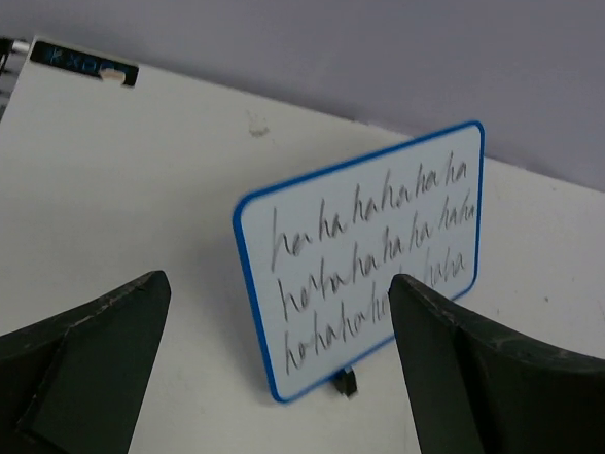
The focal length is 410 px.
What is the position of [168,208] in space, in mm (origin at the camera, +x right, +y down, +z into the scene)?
(-145, -20, 432)

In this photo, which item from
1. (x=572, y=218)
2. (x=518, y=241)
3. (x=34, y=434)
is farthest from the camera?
(x=572, y=218)

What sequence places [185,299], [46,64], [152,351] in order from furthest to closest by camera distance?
[46,64], [185,299], [152,351]

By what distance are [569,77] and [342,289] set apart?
396 mm

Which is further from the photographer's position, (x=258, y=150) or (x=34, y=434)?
(x=258, y=150)

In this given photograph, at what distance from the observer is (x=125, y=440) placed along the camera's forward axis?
0.369 ft

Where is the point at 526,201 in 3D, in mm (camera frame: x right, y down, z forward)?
(355, -41, 648)

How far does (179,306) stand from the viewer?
39.8 centimetres

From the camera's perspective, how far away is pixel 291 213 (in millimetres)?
322

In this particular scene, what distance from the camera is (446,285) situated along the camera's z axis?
475 mm

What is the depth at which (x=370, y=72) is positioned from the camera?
1.641 feet

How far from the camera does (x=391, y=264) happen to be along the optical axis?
0.41m

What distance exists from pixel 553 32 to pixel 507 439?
1.655ft

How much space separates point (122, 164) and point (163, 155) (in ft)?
0.14

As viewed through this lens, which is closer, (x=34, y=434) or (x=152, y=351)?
(x=34, y=434)

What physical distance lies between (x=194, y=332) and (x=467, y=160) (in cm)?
33.2

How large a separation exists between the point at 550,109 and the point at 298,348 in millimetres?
474

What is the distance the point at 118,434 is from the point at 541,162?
73.3cm

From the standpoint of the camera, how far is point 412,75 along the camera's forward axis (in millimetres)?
503

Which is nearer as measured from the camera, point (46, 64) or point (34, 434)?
point (34, 434)

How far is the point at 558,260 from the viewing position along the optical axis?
24.51 inches

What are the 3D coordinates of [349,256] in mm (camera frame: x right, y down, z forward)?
(43, 27, 371)

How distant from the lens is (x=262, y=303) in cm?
32.8
